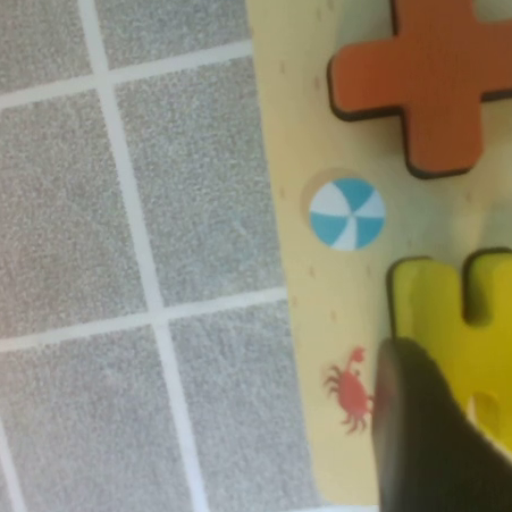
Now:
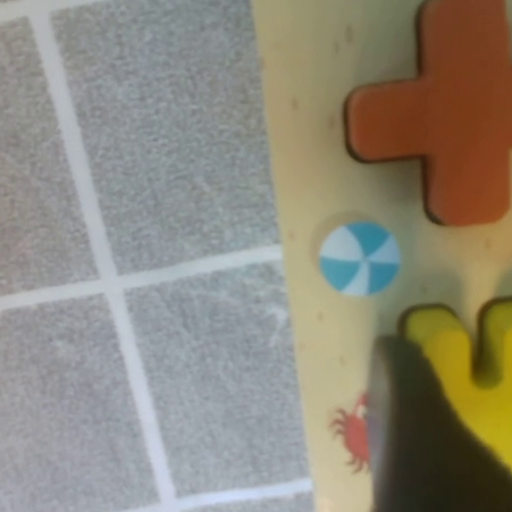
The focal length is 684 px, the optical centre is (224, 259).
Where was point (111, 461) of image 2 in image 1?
[153, 484]
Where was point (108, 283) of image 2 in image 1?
[155, 314]
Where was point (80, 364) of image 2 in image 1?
[127, 391]
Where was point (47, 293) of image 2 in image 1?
[101, 324]
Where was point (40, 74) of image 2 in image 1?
[104, 136]
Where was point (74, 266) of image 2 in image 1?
[126, 300]
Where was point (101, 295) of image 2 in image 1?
[148, 326]
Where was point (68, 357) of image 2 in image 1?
[117, 383]
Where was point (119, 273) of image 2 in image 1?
[165, 305]
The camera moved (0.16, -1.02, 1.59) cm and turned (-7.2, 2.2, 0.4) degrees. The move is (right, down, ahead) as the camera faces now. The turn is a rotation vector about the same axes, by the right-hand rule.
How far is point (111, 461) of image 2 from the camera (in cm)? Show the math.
In image 1: (153, 484)
Lens distortion: small
Without the rotation = (153, 484) rotated by (7.2, -2.2, -0.4) degrees = (130, 393)
Disparity in y = 393 - 461 = -68 px
Pixels from centre = 393 - 259 = 134 px
Depth = (focal length * move down - pixels from centre * move ahead) / disparity = (684 * (-1.02) - 134 * 1.59) / (-68) = (-697.68 - 213.06) / (-68) = -910.74 / (-68) = 13.4 cm
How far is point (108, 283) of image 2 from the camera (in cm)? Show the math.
In image 1: (155, 314)
Lens distortion: small
Without the rotation = (155, 314) rotated by (7.2, -2.2, -0.4) degrees = (129, 229)
Disparity in y = 229 - 283 = -54 px
Pixels from centre = 229 - 259 = -30 px
Depth = (focal length * move down - pixels from centre * move ahead) / disparity = (684 * (-1.02) - (-30) * 1.59) / (-54) = (-697.68 - (-47.7)) / (-54) = -649.98 / (-54) = 12.0 cm
